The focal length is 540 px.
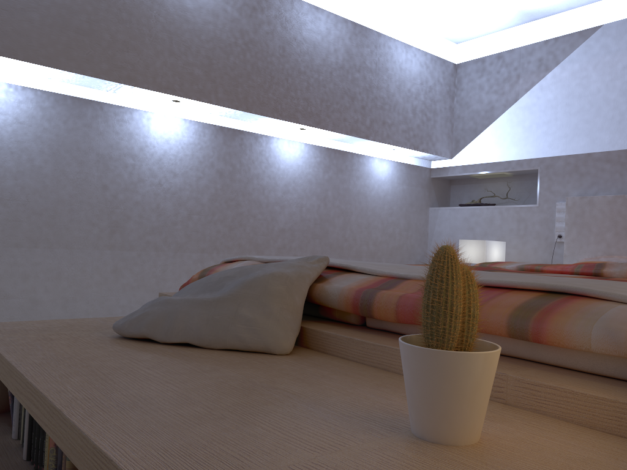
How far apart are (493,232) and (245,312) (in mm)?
3470

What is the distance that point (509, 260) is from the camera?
168 inches

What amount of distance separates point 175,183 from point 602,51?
10.0ft

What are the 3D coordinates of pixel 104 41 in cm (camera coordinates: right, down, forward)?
(-109, -101, 282)

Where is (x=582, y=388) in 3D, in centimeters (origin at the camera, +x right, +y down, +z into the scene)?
(43, 25, 87)

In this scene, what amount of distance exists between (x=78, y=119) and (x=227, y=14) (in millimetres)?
1081

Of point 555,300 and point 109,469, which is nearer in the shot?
point 109,469

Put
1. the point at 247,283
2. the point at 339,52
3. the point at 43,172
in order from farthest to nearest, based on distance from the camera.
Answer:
the point at 339,52 → the point at 43,172 → the point at 247,283

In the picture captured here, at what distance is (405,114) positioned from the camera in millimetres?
4324

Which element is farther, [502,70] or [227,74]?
[502,70]

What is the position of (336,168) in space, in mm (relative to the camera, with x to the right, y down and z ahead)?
(176, -509, 4164)

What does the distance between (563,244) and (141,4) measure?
3.20 metres

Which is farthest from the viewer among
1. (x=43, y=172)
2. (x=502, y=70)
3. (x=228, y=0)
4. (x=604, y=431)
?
(x=502, y=70)

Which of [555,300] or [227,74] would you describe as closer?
[555,300]

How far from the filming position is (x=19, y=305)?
2788mm

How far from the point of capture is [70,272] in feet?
9.65

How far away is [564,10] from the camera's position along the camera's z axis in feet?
13.1

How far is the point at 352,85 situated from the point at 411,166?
1.08m

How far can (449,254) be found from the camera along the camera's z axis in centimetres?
75

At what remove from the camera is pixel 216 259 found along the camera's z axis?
3.51 m

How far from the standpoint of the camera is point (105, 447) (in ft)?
2.20

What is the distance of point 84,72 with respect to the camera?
2.76 m

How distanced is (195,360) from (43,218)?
2.07m
